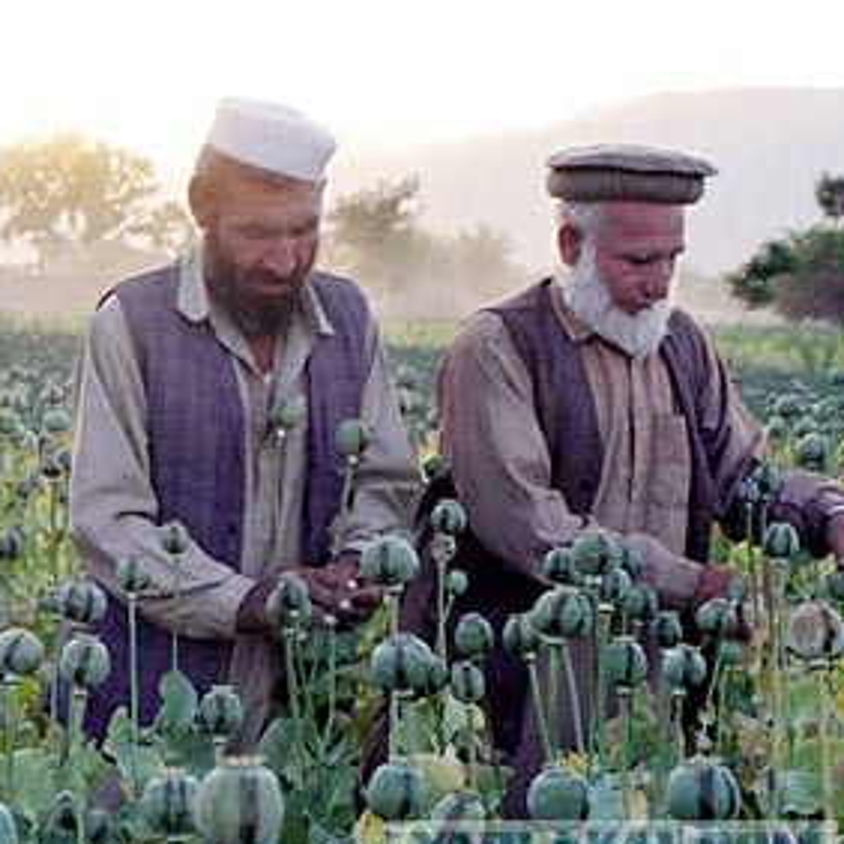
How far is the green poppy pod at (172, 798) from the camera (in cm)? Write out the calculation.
Edge pixels: (169, 769), (169, 836)
Physical span ~ 5.2 cm
Span in the image = 836 - 769 = 67 px
Focal length ~ 1970 px
Distance = focal length * physical span / span in the image = 1970 * 5.2 / 67 = 152.9 cm
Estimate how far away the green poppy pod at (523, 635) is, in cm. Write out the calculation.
Edge pixels: (520, 612), (521, 657)
Physical span ~ 5.9 cm
Span in the image = sqrt((521 - 520)**2 + (657 - 612)**2) = 45 px
Distance = focal length * physical span / span in the image = 1970 * 5.9 / 45 = 258.3 cm
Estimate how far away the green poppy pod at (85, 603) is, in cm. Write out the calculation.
Edge pixels: (62, 603), (108, 603)
Physical span ~ 5.9 cm
Span in the image = 108 - 62 = 46 px
Distance = focal length * physical span / span in the image = 1970 * 5.9 / 46 = 252.7 cm
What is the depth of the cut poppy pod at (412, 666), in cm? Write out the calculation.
Edge pixels: (370, 665), (443, 665)
Physical span ~ 7.3 cm
Span in the image = 443 - 370 = 73 px
Distance = focal length * physical span / span in the image = 1970 * 7.3 / 73 = 197.0 cm
